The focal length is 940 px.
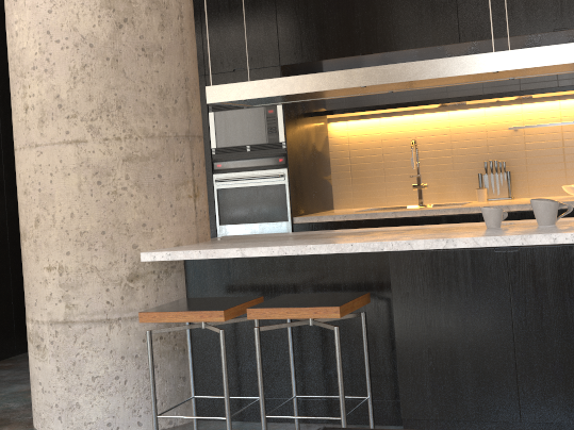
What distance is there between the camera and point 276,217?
24.9ft

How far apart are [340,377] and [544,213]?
1293 mm

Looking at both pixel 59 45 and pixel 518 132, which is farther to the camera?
pixel 518 132

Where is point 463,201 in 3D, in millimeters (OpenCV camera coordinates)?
(1504, -115, 8040)

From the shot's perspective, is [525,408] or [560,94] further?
[560,94]

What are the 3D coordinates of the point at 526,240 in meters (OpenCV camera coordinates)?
(1.05, 0.11, 4.16)

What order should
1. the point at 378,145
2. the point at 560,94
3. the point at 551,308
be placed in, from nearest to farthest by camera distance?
the point at 551,308 < the point at 560,94 < the point at 378,145

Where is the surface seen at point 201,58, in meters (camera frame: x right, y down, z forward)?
(-0.71, -1.30, 7.76)

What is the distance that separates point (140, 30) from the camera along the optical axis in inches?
198

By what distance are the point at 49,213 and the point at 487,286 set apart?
2336 mm

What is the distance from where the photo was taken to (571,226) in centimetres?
445

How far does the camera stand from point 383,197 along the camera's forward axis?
8299mm

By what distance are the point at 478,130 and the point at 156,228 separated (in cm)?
377

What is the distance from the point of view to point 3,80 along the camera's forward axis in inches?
305

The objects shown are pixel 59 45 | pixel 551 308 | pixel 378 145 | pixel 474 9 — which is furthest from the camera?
pixel 378 145

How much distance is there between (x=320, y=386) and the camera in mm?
4942

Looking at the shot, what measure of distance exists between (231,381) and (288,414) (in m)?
0.36

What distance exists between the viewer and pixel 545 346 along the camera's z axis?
13.6 ft

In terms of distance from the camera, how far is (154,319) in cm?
449

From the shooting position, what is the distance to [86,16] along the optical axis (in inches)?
195

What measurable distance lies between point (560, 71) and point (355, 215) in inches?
115

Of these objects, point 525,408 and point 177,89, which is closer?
point 525,408

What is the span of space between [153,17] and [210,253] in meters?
1.35
